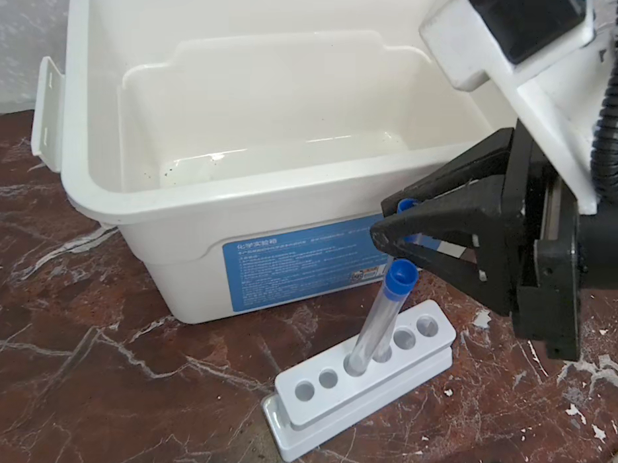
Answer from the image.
Distance of the surface at (x=269, y=17) from the lens?
Answer: In camera coordinates, the surface at (x=269, y=17) has a depth of 41.2 centimetres.
Nearer to camera: the surface at (x=96, y=240), or the surface at (x=109, y=129)?
Answer: Comparing the surface at (x=96, y=240) and the surface at (x=109, y=129), the smaller distance from the camera belongs to the surface at (x=109, y=129).
Range to the white six-hole rack at (x=359, y=384)?
Answer: The depth at the white six-hole rack at (x=359, y=384) is 31.2 centimetres.
Report the depth value at the surface at (x=320, y=52).
Answer: From where the picture was taken, the surface at (x=320, y=52) is about 44.5 centimetres away.
